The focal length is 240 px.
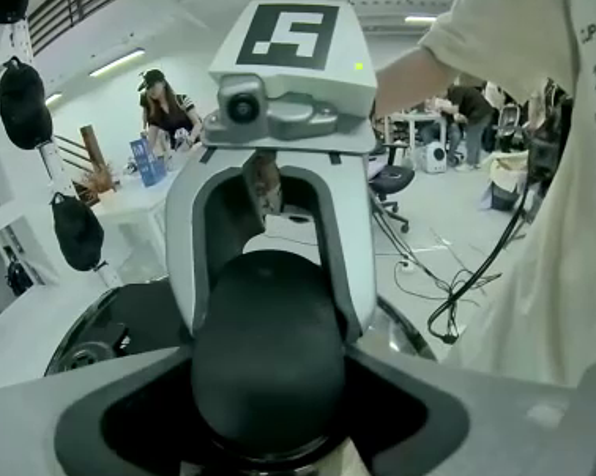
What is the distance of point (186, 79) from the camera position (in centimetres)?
336.7

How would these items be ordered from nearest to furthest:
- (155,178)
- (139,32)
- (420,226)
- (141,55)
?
(155,178)
(420,226)
(139,32)
(141,55)

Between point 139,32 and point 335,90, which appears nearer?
point 335,90

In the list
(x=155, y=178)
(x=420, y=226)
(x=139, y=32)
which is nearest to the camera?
(x=155, y=178)

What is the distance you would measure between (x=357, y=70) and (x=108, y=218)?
138.3 centimetres

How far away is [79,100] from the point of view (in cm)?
300.0

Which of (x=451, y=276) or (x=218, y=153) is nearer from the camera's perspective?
(x=218, y=153)

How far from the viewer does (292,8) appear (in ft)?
0.353

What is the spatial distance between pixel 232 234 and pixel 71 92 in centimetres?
577.5

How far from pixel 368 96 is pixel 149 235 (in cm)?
126.1

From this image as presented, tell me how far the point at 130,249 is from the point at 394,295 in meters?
2.068

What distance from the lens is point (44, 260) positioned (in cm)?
71.7

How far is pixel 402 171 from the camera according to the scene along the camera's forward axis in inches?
74.38

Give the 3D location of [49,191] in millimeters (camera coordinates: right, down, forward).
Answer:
(-707, -131, 464)

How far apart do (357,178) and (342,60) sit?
0.063 metres

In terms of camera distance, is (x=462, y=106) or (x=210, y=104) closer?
(x=462, y=106)

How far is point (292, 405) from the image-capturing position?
8.2 cm

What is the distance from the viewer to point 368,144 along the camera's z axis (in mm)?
126

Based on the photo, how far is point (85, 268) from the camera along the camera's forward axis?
582 millimetres

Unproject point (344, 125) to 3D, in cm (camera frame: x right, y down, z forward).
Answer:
(2.8, -6.4, 12.9)

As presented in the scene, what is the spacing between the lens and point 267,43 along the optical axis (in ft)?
0.357

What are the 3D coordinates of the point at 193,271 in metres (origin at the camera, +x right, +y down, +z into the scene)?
(-0.049, 0.016, 0.104)

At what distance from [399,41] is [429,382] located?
6.503 meters
